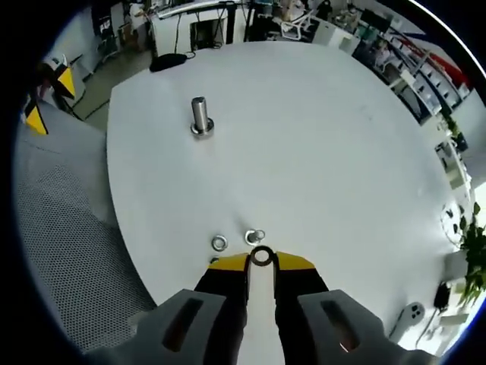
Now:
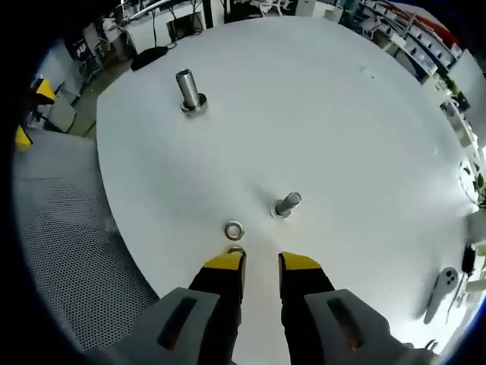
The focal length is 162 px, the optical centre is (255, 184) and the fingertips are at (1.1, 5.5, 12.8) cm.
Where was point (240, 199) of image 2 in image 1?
[227, 219]
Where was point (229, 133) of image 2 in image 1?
[228, 161]
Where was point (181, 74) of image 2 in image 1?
[196, 100]
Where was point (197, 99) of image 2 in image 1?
[206, 124]
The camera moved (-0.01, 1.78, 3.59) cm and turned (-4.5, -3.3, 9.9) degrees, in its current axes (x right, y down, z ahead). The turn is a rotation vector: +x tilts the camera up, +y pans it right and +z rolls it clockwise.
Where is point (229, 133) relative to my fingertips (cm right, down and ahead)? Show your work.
Same point in image 1: (228, 161)
Lens distortion: too large to triangulate
Depth ≈ 19.0 cm
Right of the camera ≈ -3.2 cm
Down from the camera ≈ -6.2 cm
From the fingertips = (right, down, depth) - fingertips = (-3.2, -6.2, 19.0) - (1.1, 5.5, 12.8) = (-4.3, -11.7, 6.2) cm
Between the fingers? no
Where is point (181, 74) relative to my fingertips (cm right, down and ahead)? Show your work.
Same point in image 1: (196, 100)
Lens distortion: too large to triangulate
Depth ≈ 13.6 cm
Right of the camera ≈ -8.3 cm
Down from the camera ≈ -12.2 cm
From the fingertips = (right, down, depth) - fingertips = (-8.3, -12.2, 13.6) - (1.1, 5.5, 12.8) = (-9.4, -17.7, 0.8) cm
Between the fingers? no
